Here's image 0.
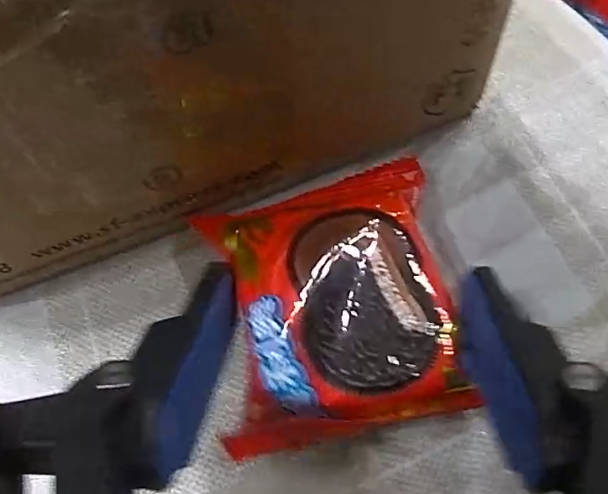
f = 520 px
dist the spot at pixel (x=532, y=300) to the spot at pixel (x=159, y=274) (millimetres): 128
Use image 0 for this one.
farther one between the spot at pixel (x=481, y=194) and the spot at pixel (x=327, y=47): spot at pixel (x=481, y=194)
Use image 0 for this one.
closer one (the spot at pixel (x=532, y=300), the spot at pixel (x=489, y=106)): spot at pixel (x=532, y=300)
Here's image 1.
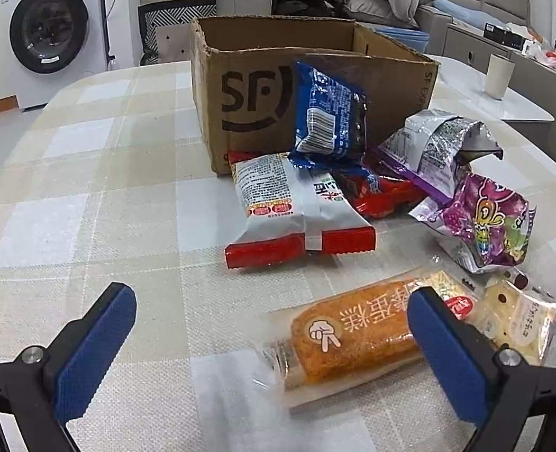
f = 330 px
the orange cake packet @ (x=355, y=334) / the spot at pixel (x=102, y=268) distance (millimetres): 210
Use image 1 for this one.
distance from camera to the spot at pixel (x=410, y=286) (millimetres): 195
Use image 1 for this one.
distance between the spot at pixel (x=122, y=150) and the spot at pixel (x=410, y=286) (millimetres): 367
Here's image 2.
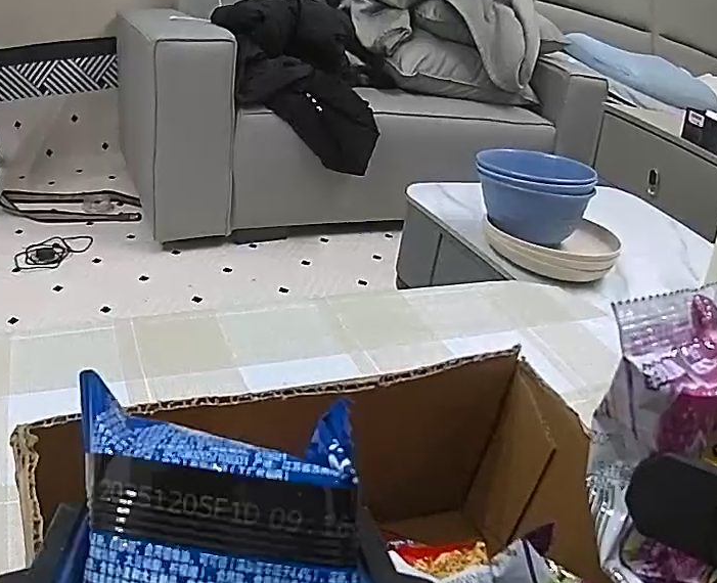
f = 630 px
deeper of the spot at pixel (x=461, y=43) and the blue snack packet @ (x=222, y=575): spot at pixel (x=461, y=43)
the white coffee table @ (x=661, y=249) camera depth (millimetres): 1340
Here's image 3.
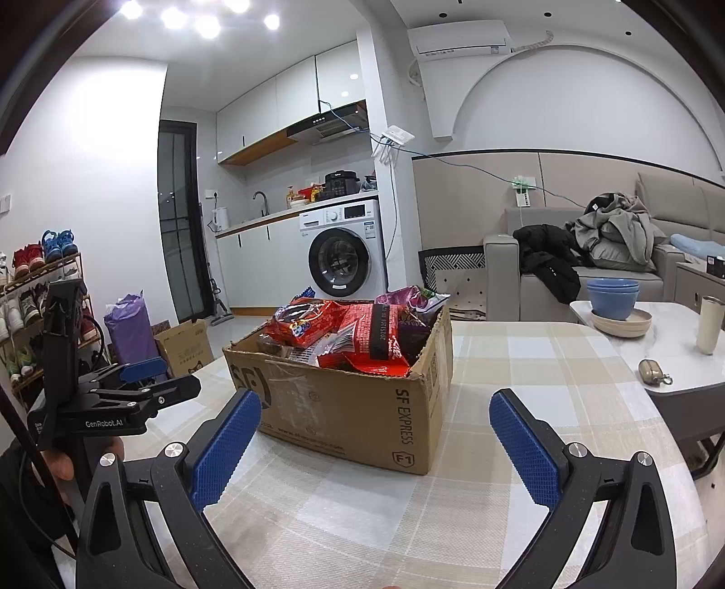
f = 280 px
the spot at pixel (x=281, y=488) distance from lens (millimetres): 216
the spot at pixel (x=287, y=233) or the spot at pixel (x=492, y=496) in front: spot at pixel (x=492, y=496)
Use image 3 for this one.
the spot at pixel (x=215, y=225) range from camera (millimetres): 2787
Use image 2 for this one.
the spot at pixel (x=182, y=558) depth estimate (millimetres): 93
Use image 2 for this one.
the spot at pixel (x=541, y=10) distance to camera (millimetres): 2905
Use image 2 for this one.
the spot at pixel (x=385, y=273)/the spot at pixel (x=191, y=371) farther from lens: spot at pixel (x=385, y=273)
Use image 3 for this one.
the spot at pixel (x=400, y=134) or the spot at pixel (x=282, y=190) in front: spot at pixel (x=400, y=134)
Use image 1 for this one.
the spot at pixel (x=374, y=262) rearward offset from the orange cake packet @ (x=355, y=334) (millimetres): 96
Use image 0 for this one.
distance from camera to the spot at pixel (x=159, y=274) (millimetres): 180
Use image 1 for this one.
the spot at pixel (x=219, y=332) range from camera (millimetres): 216
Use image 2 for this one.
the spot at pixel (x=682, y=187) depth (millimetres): 1814
